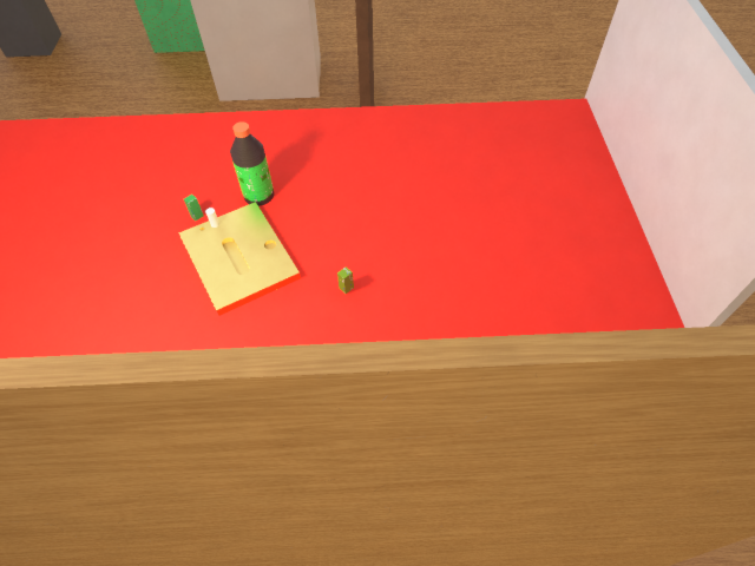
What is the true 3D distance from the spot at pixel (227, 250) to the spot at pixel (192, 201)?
12.5 cm.
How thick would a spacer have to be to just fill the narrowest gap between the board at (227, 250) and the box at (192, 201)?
3.1 cm.
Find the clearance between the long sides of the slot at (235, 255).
2.5 cm.
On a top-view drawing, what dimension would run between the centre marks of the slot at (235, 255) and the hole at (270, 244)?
7.0 cm.
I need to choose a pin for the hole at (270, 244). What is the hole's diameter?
2.4 cm.
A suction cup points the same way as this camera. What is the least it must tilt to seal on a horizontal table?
35 degrees.
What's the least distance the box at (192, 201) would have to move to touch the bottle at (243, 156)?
9.1 cm.
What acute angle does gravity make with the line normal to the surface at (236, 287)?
0 degrees.
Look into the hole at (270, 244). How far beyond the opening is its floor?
0.9 cm.
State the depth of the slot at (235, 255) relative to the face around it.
1.3 cm.
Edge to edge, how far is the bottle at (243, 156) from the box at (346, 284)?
27.2 cm.
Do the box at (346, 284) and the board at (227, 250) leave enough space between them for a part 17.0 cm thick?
No.
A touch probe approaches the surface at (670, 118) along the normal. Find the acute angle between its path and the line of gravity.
90 degrees.
